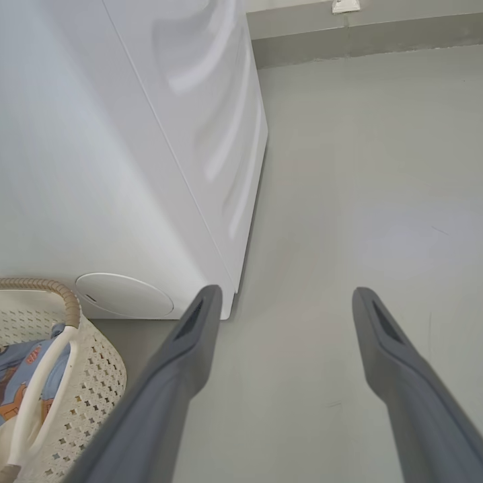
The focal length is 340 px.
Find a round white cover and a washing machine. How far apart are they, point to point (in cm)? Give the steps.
Round white cover: at (123, 294), depth ≈ 36.4 cm
Washing machine: at (81, 167), depth ≈ 22.5 cm
Offset in the image plane ≈ 11.3 cm
Depth offset = 36.4 - 22.5 = 13.9 cm
Straight-line distance = √(offset in the image plane² + depth offset²) = √(11.3² + 13.9²) = 17.9 cm
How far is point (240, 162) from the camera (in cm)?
46.5
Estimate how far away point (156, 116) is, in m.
0.251
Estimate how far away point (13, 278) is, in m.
0.358
